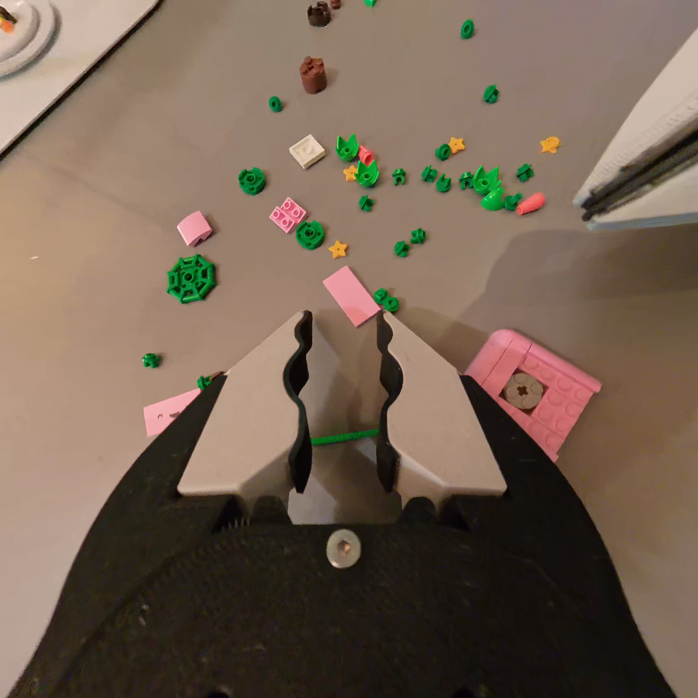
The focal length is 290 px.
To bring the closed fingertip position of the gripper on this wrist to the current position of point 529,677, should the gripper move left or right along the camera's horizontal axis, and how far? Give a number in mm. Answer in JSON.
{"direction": "right", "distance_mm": 23}

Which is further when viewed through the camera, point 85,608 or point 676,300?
point 676,300

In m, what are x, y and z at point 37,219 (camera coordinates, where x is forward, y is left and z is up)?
(0.194, 0.206, 0.086)

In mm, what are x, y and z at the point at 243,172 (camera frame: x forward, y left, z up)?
(178, 64, 107)

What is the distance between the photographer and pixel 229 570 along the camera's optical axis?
4.7 centimetres

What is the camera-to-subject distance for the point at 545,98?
171mm

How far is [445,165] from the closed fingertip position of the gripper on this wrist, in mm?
109

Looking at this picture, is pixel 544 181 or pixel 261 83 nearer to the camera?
pixel 544 181

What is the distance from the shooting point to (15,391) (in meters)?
0.167

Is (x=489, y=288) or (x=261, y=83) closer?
(x=489, y=288)

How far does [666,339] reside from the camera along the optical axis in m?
0.136

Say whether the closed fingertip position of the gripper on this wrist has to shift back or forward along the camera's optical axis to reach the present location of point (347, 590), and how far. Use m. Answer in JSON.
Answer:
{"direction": "back", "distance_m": 0.107}

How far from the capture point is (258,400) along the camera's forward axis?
0.281 ft

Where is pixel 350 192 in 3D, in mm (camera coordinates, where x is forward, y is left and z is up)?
(172, -1, 92)

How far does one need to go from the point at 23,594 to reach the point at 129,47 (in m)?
0.357

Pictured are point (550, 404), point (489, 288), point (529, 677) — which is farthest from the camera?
point (489, 288)

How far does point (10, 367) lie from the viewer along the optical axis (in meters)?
0.171

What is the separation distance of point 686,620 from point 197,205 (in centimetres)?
30.5

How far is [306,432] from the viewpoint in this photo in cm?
7.7

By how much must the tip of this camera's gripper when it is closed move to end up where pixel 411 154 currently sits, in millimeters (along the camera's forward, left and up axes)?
(21, -37, 101)

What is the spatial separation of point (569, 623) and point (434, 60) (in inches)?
10.51

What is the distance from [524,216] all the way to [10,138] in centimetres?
34.8

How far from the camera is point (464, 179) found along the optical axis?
0.525 ft

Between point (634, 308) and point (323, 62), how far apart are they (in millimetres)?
225

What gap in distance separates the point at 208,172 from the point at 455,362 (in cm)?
19.0

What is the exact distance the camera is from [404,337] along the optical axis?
0.115 metres

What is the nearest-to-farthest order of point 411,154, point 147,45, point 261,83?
point 411,154
point 261,83
point 147,45
